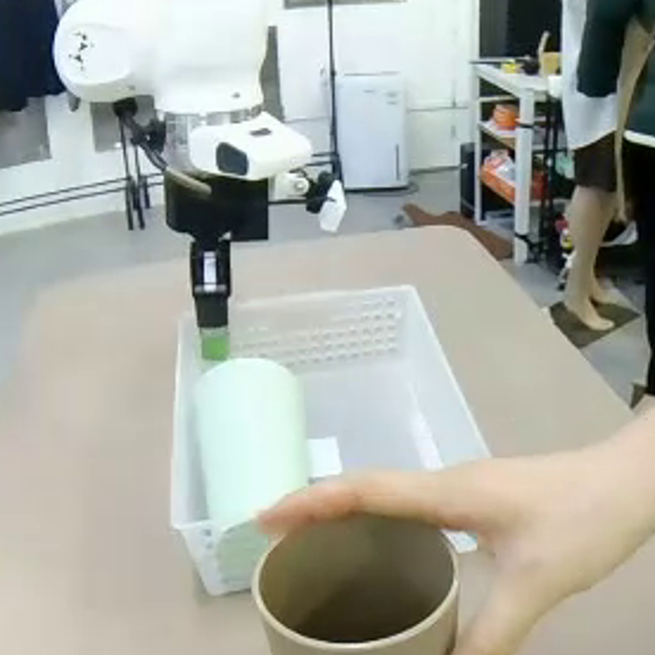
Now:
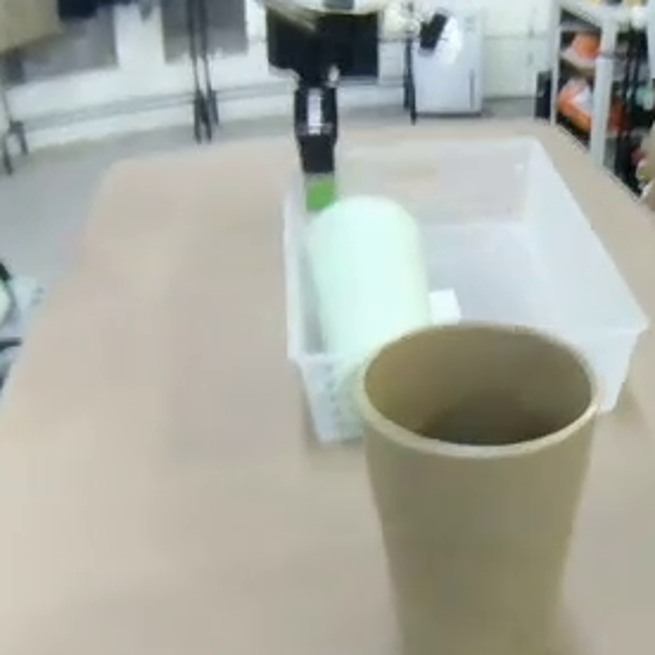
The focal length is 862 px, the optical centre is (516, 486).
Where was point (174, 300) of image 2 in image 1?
[108, 443]
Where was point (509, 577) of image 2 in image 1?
out of view
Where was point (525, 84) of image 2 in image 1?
[449, 156]
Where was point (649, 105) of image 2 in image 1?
[569, 174]
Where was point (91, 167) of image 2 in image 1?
[27, 259]
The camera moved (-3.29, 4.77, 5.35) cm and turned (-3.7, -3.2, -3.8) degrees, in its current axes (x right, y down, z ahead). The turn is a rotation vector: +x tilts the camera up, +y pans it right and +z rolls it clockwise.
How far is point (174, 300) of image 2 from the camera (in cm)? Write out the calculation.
Match in image 1: (108, 443)
Lens distortion: too large to triangulate
Estimated depth ≈ 66.6 cm
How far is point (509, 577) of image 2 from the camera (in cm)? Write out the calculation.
Match in image 1: out of view, so can't triangulate
Estimated depth ≈ 31.2 cm
